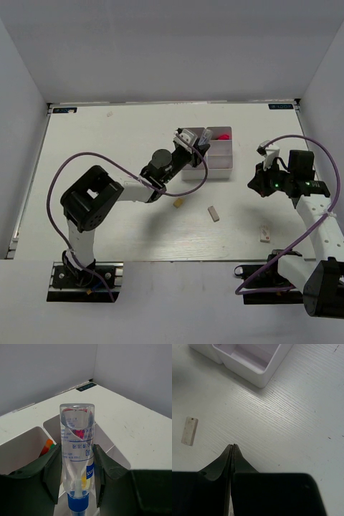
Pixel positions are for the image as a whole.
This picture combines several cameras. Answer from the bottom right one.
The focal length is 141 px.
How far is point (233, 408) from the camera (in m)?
0.271
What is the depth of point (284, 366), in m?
0.255
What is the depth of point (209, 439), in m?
0.279
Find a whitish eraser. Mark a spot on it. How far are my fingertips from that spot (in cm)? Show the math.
Where the fingertips would meet: pixel (233, 447), depth ≈ 14.9 cm
Whitish eraser: pixel (189, 431), depth ≈ 27.4 cm
Forward = object depth - fingertip depth = 27.4 - 14.9 = 12.5 cm
Right of the fingertips ≈ -9.0 cm
Down from the fingertips ≈ -1.8 cm
Straight-line distance = √(forward² + right² + down²) = √(12.5² + (-9.0)² + (-1.8)²) = 15.5 cm
